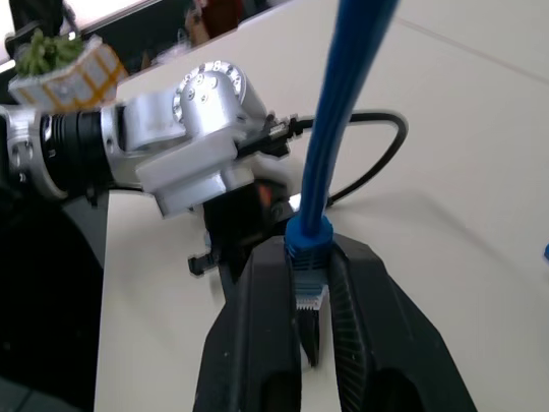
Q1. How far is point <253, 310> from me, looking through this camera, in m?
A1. 0.066 meters

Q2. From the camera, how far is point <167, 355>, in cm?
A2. 26.0 centimeters

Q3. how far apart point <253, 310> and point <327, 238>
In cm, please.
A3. 2.8 centimeters

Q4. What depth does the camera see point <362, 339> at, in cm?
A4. 6.3 centimeters

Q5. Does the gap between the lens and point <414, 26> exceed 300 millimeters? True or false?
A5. True

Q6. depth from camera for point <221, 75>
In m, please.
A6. 0.254 meters

